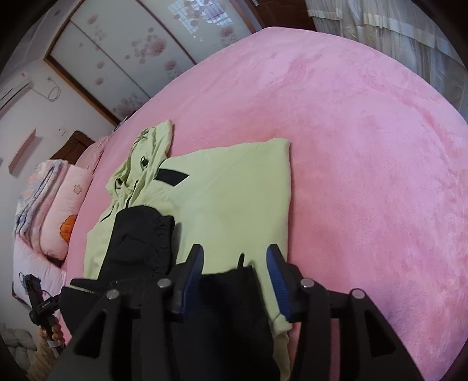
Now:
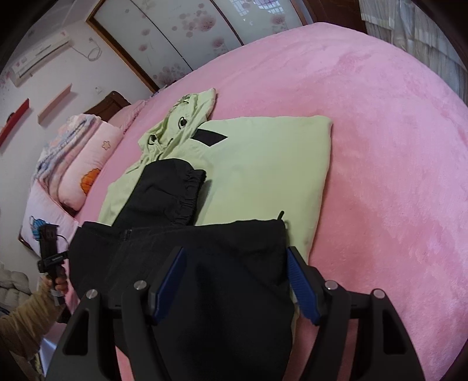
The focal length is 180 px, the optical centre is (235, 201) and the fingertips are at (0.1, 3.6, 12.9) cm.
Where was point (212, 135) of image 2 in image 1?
[173, 174]
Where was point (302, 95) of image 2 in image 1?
[257, 115]
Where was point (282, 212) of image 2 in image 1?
[242, 255]
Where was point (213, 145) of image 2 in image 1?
[177, 185]
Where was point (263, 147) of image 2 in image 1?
[224, 183]
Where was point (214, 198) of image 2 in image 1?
[186, 243]
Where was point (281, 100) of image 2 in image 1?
[236, 124]
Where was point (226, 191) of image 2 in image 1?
[196, 236]
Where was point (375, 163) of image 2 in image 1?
[339, 180]
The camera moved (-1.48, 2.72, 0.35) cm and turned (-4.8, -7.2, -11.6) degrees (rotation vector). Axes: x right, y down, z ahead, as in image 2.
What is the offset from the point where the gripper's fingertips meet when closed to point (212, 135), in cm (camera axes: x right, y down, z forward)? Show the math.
In image 1: (173, 174)
Lens distortion: too large to triangulate
Estimated depth ≈ 28.8 cm
Right of the camera ≈ -3.9 cm
Down from the camera ≈ -11.2 cm
Offset = (right, down, depth) − fingertips = (-3.9, -11.2, 28.8) − (0.1, 3.6, 12.9) = (-4.0, -14.8, 15.9) cm
If I closed now, would that point be between the fingertips? no
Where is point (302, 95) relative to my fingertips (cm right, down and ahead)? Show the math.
In image 1: (257, 115)
Lens distortion: too large to triangulate
Estimated depth ≈ 24.6 cm
Right of the camera ≈ 11.3 cm
Down from the camera ≈ -17.7 cm
Offset = (right, down, depth) − fingertips = (11.3, -17.7, 24.6) − (0.1, 3.6, 12.9) = (11.2, -21.3, 11.7) cm
If I closed now, would that point be between the fingertips? no
